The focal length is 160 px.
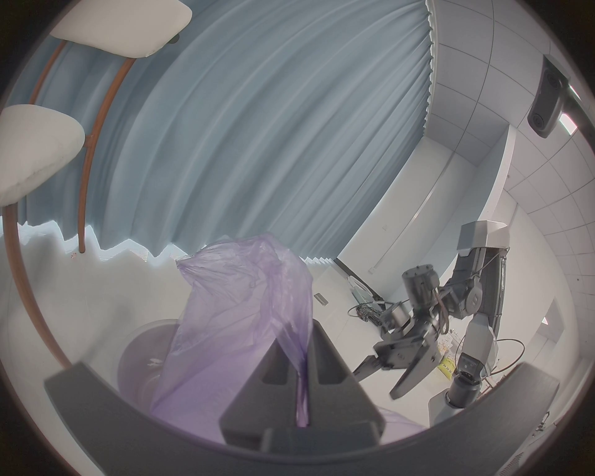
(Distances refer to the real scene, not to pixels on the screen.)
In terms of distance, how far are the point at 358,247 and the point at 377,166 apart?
4.456 ft

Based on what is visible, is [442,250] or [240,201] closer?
[240,201]

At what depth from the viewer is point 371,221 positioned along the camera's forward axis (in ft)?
7.994

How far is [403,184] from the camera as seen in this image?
2232 mm

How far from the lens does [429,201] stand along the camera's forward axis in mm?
2020

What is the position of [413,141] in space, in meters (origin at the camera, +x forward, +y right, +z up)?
(1.879, 1.783, 1.486)

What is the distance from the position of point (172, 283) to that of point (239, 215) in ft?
1.440

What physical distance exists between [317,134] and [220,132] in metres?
0.562

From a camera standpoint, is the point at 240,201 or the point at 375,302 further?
the point at 375,302

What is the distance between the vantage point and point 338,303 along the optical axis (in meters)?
1.339

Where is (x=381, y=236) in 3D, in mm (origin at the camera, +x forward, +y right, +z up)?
(2343, 1336, 28)

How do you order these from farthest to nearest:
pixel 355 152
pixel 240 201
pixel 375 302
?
pixel 375 302, pixel 355 152, pixel 240 201

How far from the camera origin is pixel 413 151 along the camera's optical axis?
2163 millimetres

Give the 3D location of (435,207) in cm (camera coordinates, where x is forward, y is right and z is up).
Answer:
(197.6, 213.6, 47.7)

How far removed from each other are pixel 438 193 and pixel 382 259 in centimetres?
141.0

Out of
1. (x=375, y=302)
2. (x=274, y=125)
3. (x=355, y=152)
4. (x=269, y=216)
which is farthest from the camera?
(x=375, y=302)

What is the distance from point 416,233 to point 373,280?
99.4 centimetres

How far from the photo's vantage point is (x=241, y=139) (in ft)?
1.753

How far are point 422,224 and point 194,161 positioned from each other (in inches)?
109.58

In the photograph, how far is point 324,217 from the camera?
1.416m

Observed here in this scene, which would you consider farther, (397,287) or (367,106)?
(397,287)

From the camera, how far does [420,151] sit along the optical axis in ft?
6.886

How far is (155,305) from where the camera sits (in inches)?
15.83
